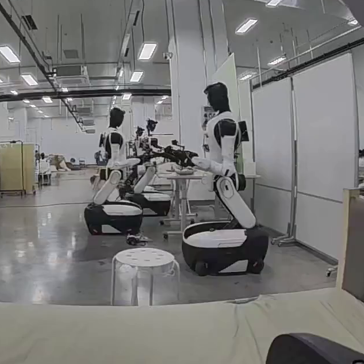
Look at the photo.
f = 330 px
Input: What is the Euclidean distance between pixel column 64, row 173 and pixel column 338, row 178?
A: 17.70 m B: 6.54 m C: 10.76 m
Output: B: 6.54 m
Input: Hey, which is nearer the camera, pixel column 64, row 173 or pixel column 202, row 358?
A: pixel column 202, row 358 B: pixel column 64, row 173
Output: A: pixel column 202, row 358
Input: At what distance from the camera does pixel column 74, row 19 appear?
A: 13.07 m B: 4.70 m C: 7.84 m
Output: C: 7.84 m
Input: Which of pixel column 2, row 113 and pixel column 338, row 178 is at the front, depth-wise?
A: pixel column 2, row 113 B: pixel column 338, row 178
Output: B: pixel column 338, row 178
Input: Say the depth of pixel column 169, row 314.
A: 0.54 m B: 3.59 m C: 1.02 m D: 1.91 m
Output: C: 1.02 m
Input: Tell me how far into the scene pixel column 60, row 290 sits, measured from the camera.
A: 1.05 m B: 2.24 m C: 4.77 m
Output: B: 2.24 m
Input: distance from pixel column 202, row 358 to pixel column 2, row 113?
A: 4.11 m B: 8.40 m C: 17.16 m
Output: B: 8.40 m
